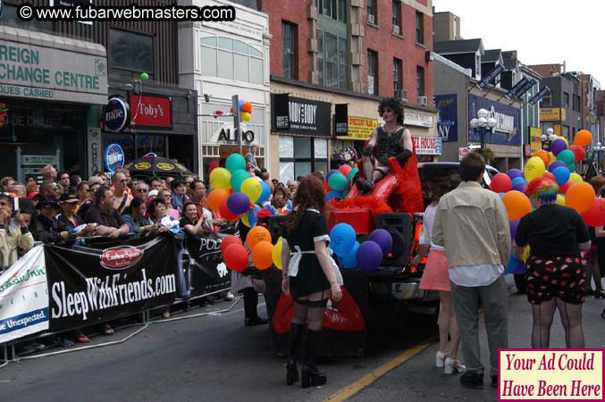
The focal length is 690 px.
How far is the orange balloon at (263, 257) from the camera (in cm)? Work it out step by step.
Opposite edges: (263, 241), (263, 270)
True span ≈ 27.9 cm
Apparent span = 270 − 241 = 29 px
Depth = focal length × true span / apparent span = 690 × 27.9 / 29 = 663.8 cm
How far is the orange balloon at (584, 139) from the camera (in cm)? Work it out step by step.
Opposite edges: (573, 138), (592, 138)
True span ≈ 29.6 cm
Apparent span = 592 − 573 = 19 px
Depth = focal length × true span / apparent span = 690 × 29.6 / 19 = 1074.9 cm
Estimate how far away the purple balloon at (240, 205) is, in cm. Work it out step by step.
Opposite edges: (226, 203), (250, 203)
True span ≈ 26.7 cm
Apparent span = 250 − 226 = 24 px
Depth = focal length × true span / apparent span = 690 × 26.7 / 24 = 767.6 cm
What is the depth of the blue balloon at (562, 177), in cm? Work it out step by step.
Opposite edges: (561, 166), (561, 185)
True span ≈ 23.4 cm
Apparent span = 185 − 166 = 19 px
Depth = focal length × true span / apparent span = 690 × 23.4 / 19 = 849.8 cm
